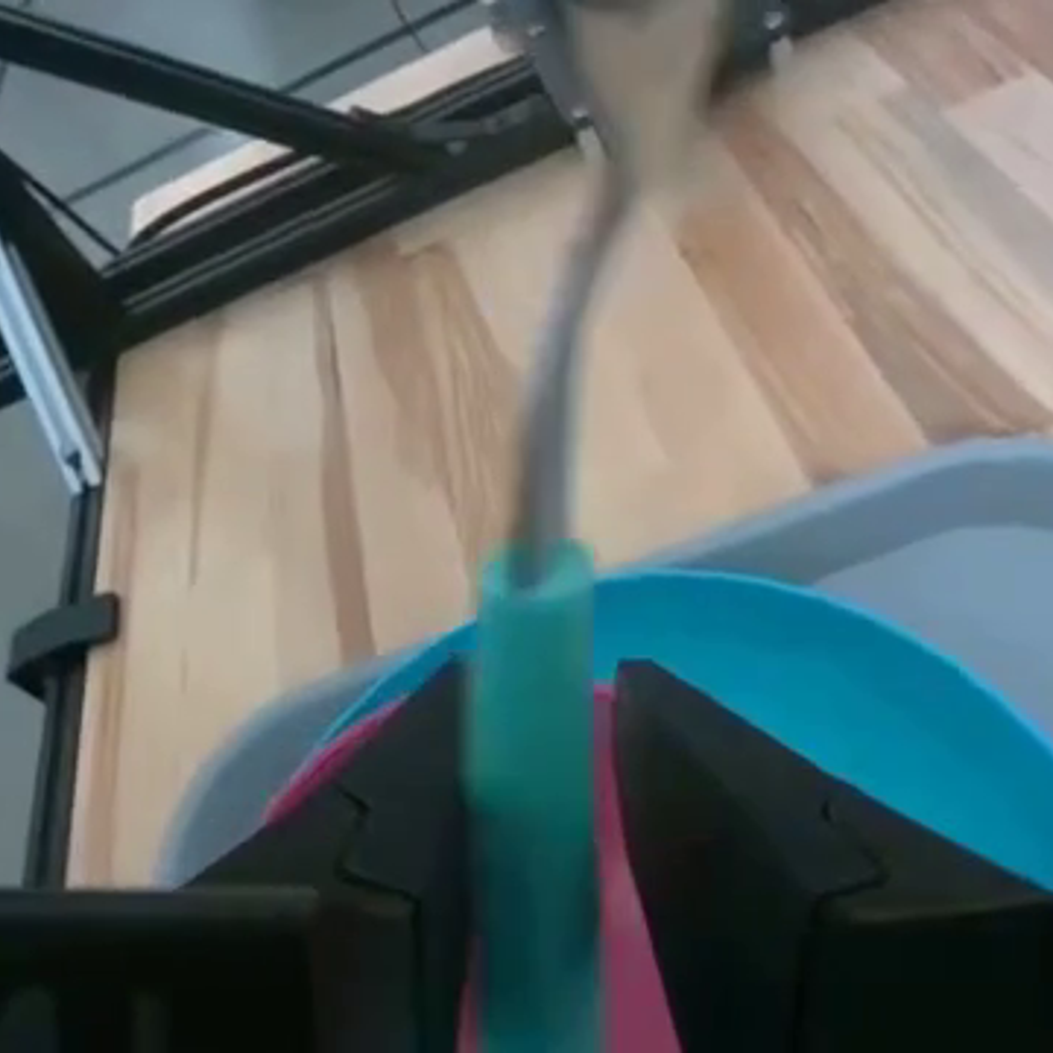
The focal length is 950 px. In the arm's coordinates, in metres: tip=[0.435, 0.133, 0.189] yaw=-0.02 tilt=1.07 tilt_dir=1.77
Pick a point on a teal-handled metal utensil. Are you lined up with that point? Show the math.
Teal-handled metal utensil: at (527, 703)
Where the gripper would land if it went straight down: (761, 1028)
Offset right in the image ~ 0.005 m, ignoring height (the point only appears left of the landing spot because of the viewpoint)
Offset up in the image ~ -0.016 m, ignoring height (the point only appears above the landing spot because of the viewpoint)
Image right, in the arm's axes = (cos(yaw), sin(yaw)) = (cos(-0.02), sin(-0.02)) = (1.000, -0.020)
Image up, in the arm's axes = (-sin(yaw), cos(yaw)) = (0.020, 1.000)
Move = offset right * image right + offset up * image up = 0.005 * (1.000, -0.020) + (-0.016) * (0.020, 1.000) = (0.005, -0.016) m
New position = tip + move = (0.435, 0.133) + (0.005, -0.016) = (0.440, 0.117) m
Length of the move = sqrt(0.005**2 + (-0.016)**2) = 0.017 m
Lined up (within 0.02 m)? 0.017 < 0.02, so yes
